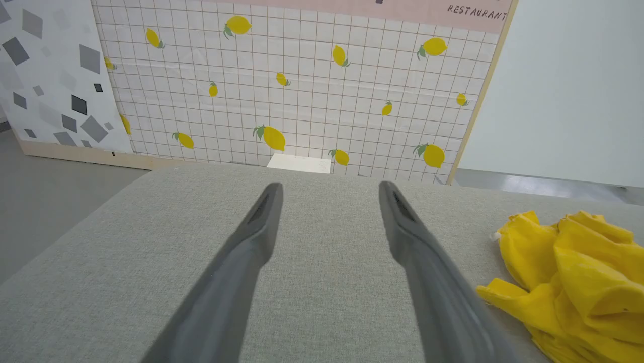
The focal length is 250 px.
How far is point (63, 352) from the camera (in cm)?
15.7
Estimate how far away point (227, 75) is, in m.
0.78
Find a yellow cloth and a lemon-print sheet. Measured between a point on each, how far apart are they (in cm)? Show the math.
Yellow cloth: pixel (573, 260), depth ≈ 17.2 cm
Lemon-print sheet: pixel (249, 82), depth ≈ 79.1 cm
Offset across the image ≈ 55.3 cm
Depth offset = 79.1 - 17.2 = 61.9 cm
Straight-line distance = √(offset across the image² + depth offset²) = √(55.3² + 61.9²) = 83.0 cm
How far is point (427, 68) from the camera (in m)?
0.74
